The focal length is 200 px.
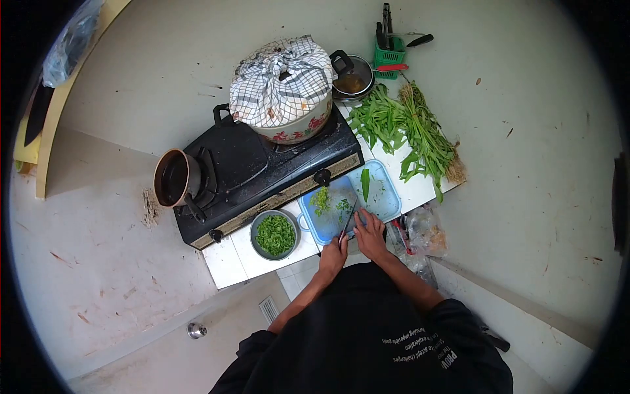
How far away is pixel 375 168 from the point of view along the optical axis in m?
0.655

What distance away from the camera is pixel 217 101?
0.581m

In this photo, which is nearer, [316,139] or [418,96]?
[316,139]

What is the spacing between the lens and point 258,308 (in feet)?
3.476

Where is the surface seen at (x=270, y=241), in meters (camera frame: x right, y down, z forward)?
(-0.162, 0.122, 0.647)

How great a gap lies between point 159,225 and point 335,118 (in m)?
0.717

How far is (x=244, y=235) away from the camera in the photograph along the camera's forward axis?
70.9 centimetres

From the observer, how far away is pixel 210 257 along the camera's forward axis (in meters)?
0.740

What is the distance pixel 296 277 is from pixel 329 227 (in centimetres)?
108.6

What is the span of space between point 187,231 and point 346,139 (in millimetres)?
650

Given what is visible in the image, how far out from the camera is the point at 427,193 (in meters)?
0.628

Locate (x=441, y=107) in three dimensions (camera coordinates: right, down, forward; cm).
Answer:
(43.5, -34.9, 56.6)

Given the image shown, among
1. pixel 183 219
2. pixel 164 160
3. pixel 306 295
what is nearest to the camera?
pixel 306 295

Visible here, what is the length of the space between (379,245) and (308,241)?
9.46 inches

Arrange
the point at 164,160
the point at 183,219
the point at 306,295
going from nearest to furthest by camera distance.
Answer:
1. the point at 306,295
2. the point at 164,160
3. the point at 183,219

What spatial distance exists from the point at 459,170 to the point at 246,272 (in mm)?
872

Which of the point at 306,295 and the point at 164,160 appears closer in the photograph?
the point at 306,295

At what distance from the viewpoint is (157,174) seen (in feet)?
1.752

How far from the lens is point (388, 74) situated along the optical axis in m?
0.659

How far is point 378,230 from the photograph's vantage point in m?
0.591

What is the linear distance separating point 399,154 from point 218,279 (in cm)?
86.3

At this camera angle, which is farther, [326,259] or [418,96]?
[418,96]

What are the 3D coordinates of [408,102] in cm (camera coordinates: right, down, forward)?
(31.9, -36.2, 60.5)
